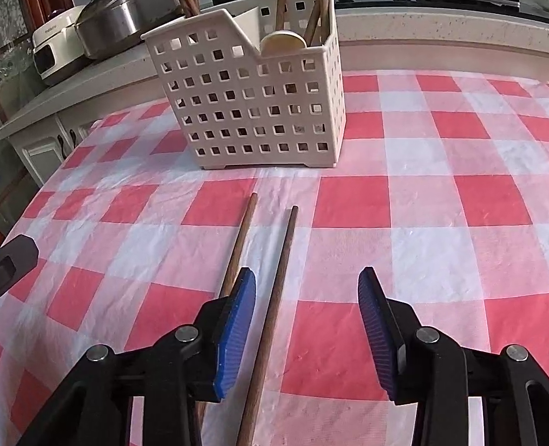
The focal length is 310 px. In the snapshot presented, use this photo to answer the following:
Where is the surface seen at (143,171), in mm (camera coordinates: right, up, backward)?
(-157, 59, -337)

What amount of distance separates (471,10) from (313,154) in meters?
0.38

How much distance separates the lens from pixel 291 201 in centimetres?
24.1

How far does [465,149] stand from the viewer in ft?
0.77

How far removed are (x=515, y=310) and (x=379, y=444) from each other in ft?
0.35

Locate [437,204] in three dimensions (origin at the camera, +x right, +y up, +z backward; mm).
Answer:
(120, 13, -202)

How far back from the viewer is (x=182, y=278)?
0.21 metres

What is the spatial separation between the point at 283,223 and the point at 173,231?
95 millimetres

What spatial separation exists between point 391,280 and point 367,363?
0.178 ft

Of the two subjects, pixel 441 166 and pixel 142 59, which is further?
pixel 142 59

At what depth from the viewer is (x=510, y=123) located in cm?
24.7

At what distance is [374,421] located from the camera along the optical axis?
12.1cm

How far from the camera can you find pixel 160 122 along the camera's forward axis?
43.3 cm

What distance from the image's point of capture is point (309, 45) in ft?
0.74

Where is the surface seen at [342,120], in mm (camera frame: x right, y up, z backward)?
(62, 95, -266)

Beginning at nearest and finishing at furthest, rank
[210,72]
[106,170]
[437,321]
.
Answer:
[437,321] < [210,72] < [106,170]

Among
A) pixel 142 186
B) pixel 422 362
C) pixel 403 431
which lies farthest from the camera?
pixel 142 186

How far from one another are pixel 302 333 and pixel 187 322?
0.247 feet

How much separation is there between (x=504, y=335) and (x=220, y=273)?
0.18m

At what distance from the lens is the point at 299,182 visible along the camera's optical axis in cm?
25.4

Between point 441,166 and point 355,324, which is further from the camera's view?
point 441,166

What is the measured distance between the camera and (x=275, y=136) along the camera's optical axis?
0.812ft
